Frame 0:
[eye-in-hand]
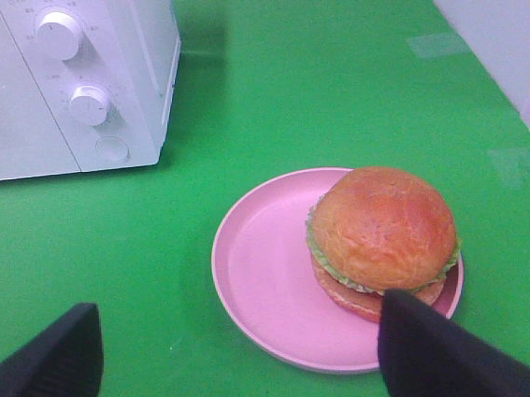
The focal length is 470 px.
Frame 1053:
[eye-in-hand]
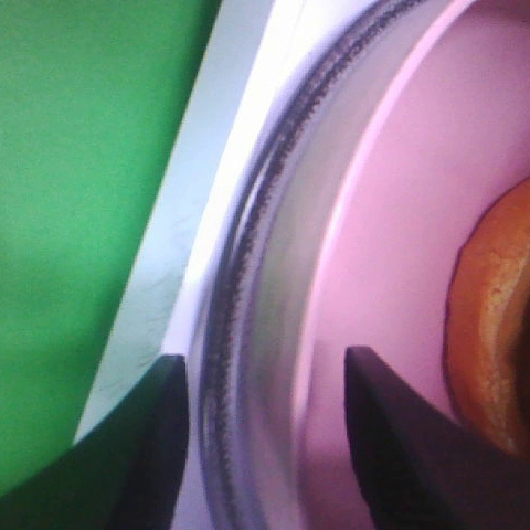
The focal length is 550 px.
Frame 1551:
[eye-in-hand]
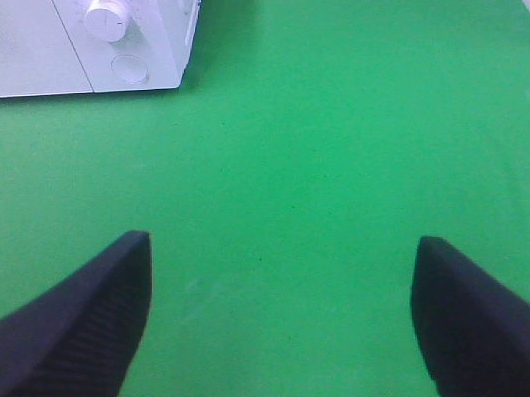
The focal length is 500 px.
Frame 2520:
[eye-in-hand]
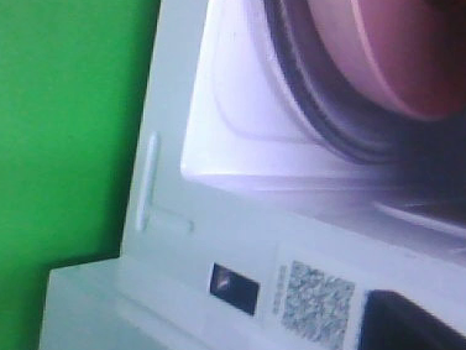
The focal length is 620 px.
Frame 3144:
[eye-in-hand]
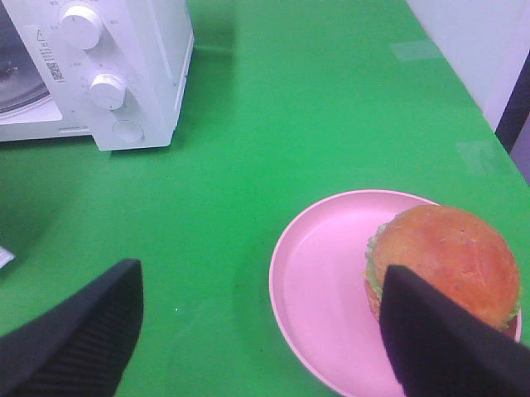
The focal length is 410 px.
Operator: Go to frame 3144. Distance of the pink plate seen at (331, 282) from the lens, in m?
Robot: 0.394
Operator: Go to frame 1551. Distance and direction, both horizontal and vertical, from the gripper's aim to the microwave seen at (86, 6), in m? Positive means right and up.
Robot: [-0.170, 0.022]
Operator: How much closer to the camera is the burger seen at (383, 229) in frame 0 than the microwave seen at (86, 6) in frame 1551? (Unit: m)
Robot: 0.128
